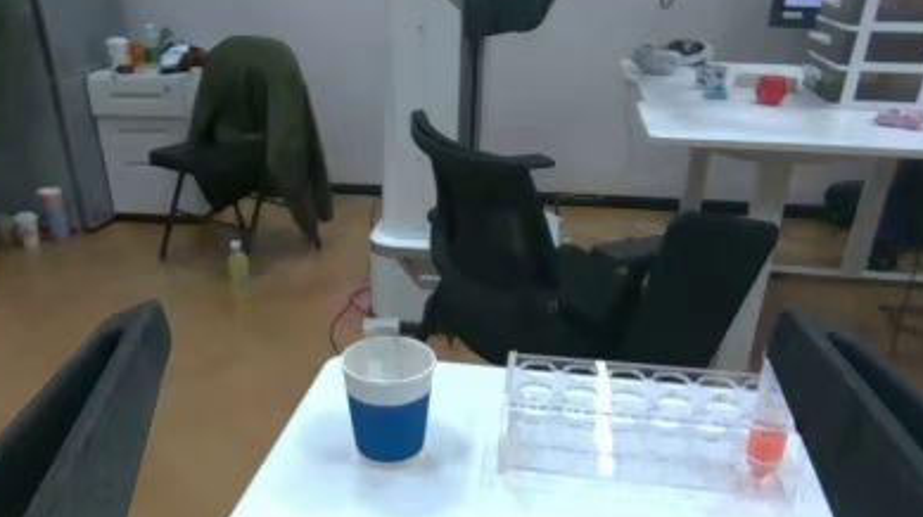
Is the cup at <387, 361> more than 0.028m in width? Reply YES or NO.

YES

